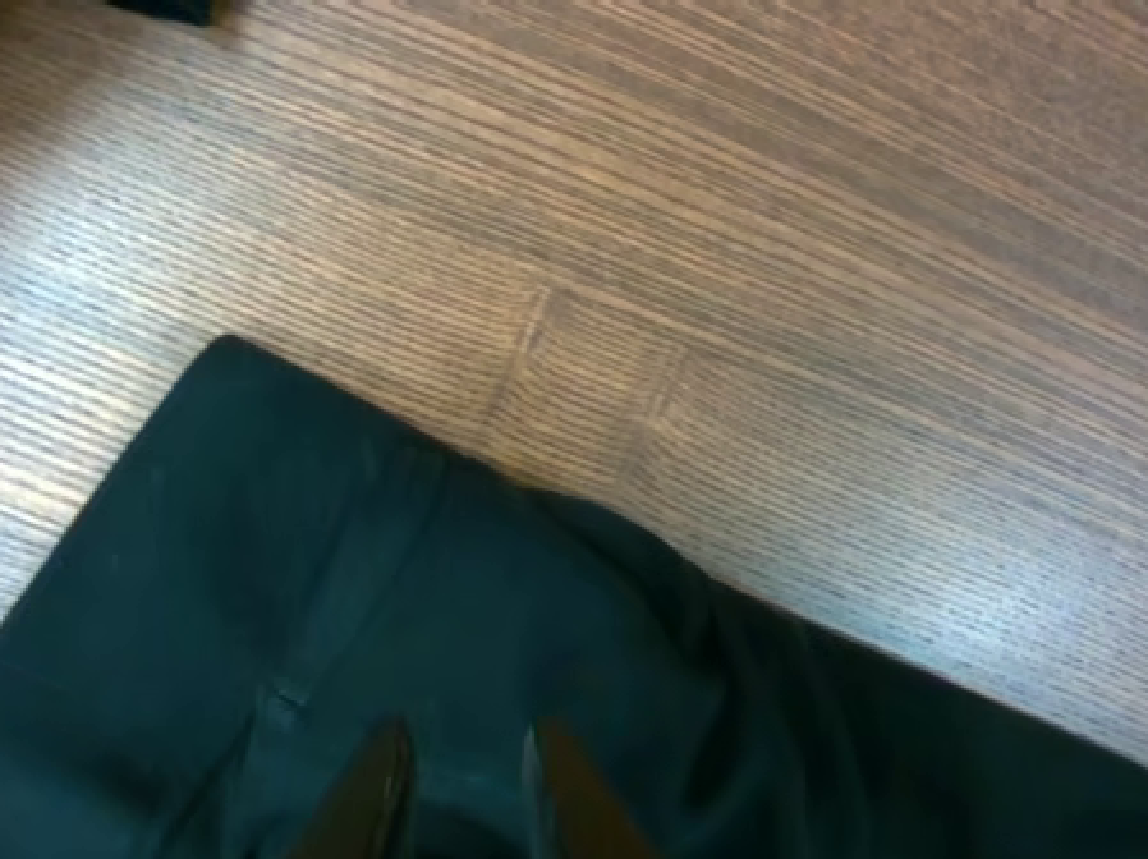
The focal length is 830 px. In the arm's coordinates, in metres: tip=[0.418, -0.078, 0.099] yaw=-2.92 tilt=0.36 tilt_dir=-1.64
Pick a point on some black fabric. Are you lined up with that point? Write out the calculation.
Black fabric: at (423, 589)
Going straight down, the gripper lands at: (426, 556)
Offset right in the picture ~ -0.001 m
Offset up in the picture ~ -0.008 m
Picture right, in the arm's axes = (cos(yaw), sin(yaw)) = (cos(-2.92), sin(-2.92)) = (-0.976, -0.220)
Picture up, in the arm's axes = (-sin(yaw), cos(yaw)) = (0.220, -0.976)
Move = offset right * picture right + offset up * picture up = -0.001 * (-0.976, -0.220) + (-0.008) * (0.220, -0.976) = (-0.001, 0.008) m
New position = tip + move = (0.418, -0.078) + (-0.001, 0.008) = (0.417, -0.070) m
Distance to move = sqrt((-0.001)**2 + 0.008**2) = 0.008 m
Lined up (within 0.02 m)? 0.008 < 0.02, so yes
